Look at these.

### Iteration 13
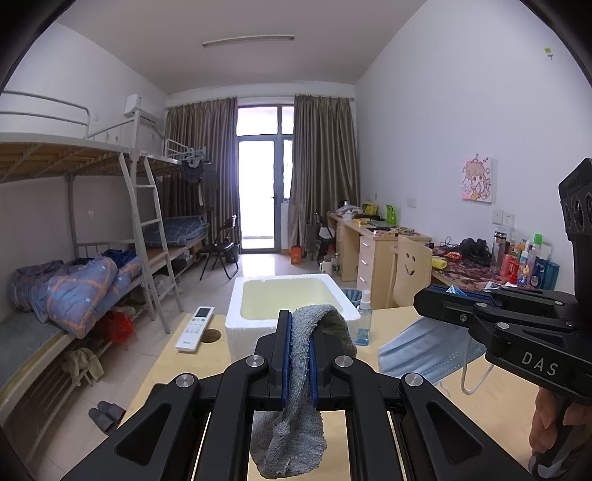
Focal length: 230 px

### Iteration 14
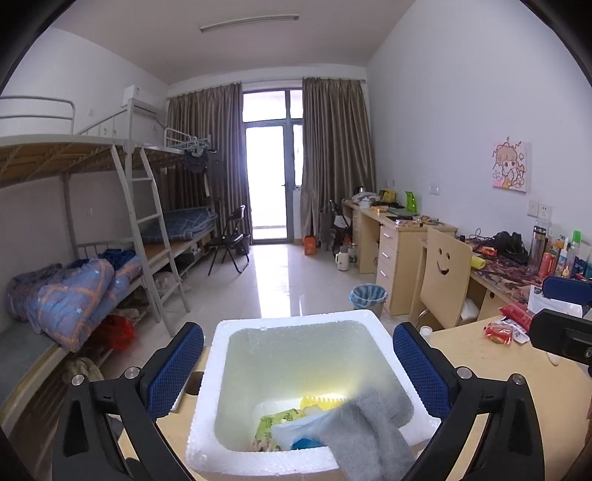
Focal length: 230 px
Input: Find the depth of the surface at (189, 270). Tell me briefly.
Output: It's about 2.7m away.
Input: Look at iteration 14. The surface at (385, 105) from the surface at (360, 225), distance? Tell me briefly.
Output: About 1.7m.
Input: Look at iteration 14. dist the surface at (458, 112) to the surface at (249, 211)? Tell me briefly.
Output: 3.1m
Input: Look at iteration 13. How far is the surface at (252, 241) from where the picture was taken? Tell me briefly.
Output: Roughly 3.8m from the viewpoint.
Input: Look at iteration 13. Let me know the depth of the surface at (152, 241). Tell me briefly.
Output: Approximately 2.5m.
